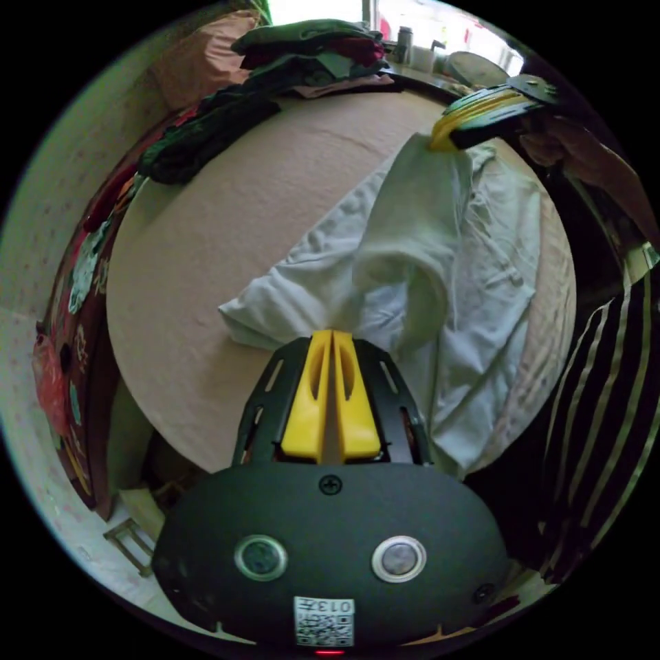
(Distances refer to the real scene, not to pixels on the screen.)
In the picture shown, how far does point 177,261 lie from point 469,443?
40.0 centimetres

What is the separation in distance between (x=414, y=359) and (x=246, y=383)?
16.1 cm

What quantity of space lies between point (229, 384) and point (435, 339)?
0.206m

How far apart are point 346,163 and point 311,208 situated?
101mm

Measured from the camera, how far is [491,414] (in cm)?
14.4

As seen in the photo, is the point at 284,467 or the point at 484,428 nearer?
the point at 284,467

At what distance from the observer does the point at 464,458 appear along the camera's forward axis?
0.134 metres

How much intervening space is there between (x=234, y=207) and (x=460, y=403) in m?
0.344

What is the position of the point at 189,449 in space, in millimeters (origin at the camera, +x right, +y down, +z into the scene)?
(-171, 137, 168)

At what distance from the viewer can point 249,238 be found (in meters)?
0.195

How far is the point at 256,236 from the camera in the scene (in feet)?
0.639

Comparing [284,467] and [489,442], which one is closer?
[284,467]

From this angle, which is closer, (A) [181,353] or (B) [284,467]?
(B) [284,467]

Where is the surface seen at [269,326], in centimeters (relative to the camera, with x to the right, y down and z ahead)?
(-5.6, -0.7, 16.5)

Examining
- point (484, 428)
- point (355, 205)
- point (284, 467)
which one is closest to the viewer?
point (284, 467)

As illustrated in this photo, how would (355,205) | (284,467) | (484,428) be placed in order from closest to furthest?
(284,467) < (484,428) < (355,205)

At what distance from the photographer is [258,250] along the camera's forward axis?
7.56 inches

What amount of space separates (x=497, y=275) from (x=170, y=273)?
406 millimetres

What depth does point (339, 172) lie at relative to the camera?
0.203 m

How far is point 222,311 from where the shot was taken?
0.524 feet

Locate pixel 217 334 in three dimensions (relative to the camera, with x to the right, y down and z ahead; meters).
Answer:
(-0.121, 0.000, 0.182)

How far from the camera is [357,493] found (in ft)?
0.138

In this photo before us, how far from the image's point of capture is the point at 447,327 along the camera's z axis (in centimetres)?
16.5
